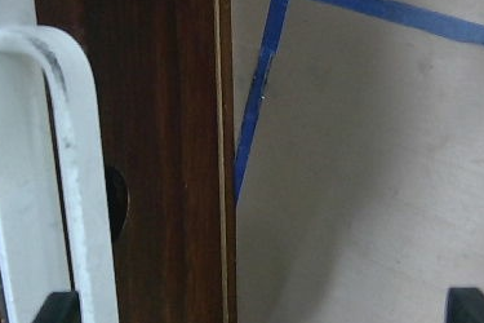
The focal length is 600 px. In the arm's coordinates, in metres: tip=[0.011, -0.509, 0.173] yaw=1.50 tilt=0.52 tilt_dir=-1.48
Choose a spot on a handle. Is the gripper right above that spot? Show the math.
Handle: pixel (10, 52)
Going straight down, the gripper lands at: (413, 149)
Offset right in the picture ≈ -0.091 m
Offset up in the picture ≈ 0.060 m
Picture right, in the arm's axes = (cos(yaw), sin(yaw)) = (cos(1.50), sin(1.50)) = (0.071, 0.997)
Picture up, in the arm's axes = (-sin(yaw), cos(yaw)) = (-0.997, 0.071)
Move = offset right × picture right + offset up × picture up = -0.091 × (0.071, 0.997) + 0.060 × (-0.997, 0.071) = (-0.066, -0.086) m
New position = tip + move = (0.011, -0.509) + (-0.066, -0.086) = (-0.055, -0.595) m
Length of the move = √((-0.066)² + (-0.086)²) = 0.108 m
Lined up (within 0.02 m)? 0.108 ≥ 0.02, so no
